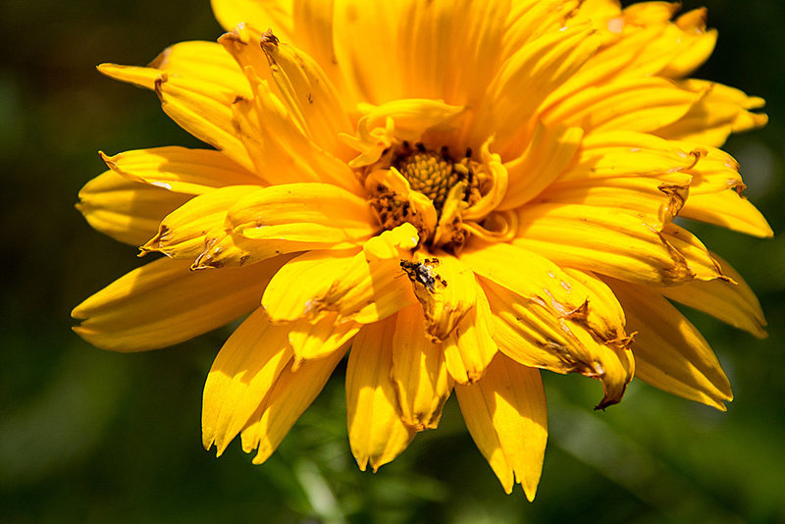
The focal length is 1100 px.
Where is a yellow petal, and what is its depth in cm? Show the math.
Pixel: (169, 303)
Endpoints: (75, 327), (279, 266)
Apparent span = sqrt((279 - 75)^2 + (327 - 266)^2) = 213 px
True span: about 2.2 cm
Distance = focal length * true span / apparent span = 1100 * 2.2 / 213 = 11.4 cm
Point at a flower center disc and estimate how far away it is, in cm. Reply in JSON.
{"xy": [430, 175], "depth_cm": 12.3}
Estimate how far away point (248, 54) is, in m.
0.110
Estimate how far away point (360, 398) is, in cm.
10.6
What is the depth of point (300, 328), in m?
0.105
